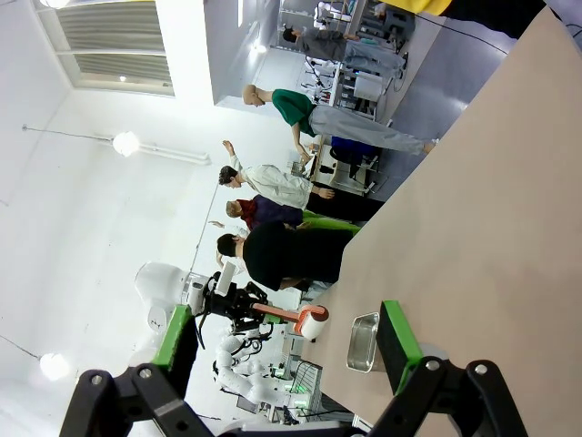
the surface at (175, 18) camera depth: 270 centimeters
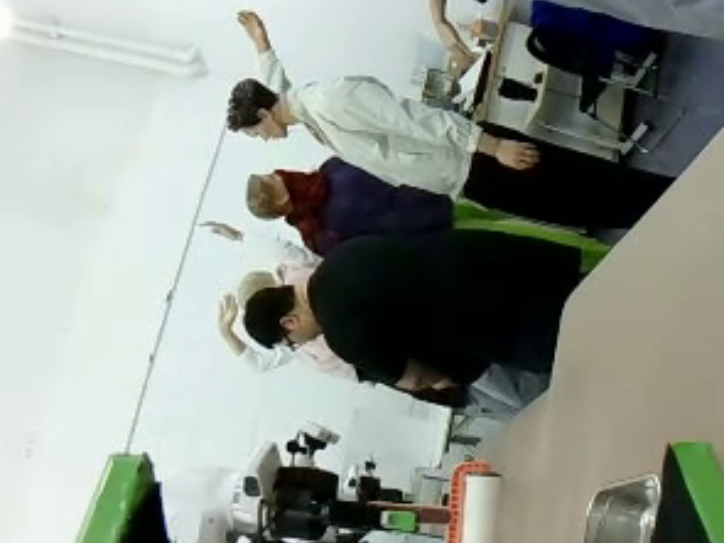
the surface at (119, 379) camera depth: 424 centimeters
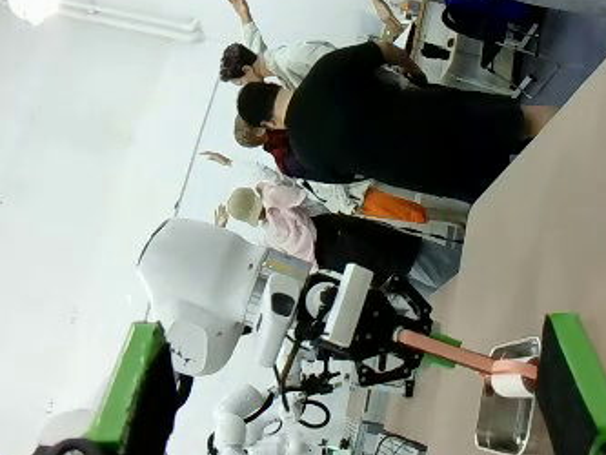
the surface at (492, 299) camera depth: 101 centimeters
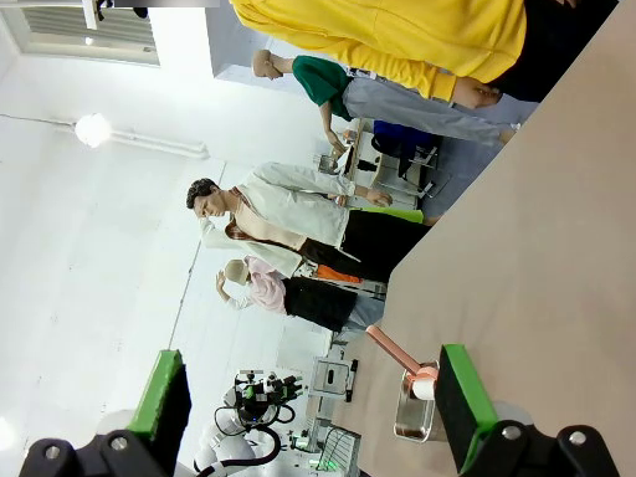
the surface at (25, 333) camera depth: 378 centimeters
